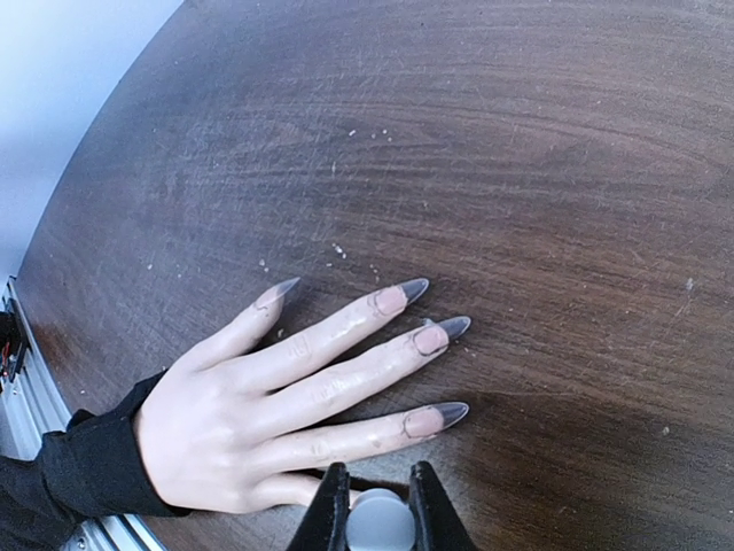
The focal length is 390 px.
Prompt: Looking at this photo, would you say point (382, 254) is nearer to the camera than point (471, 482)?
A. Yes
B. No
Response: B

Prompt: What is the distance between the camera and point (367, 436)?
A. 131 millimeters
B. 71 millimeters
Response: A

Prompt: Checking: how far is point (443, 68) from my camera right now?
A. 207 millimeters
B. 311 millimeters
Response: A

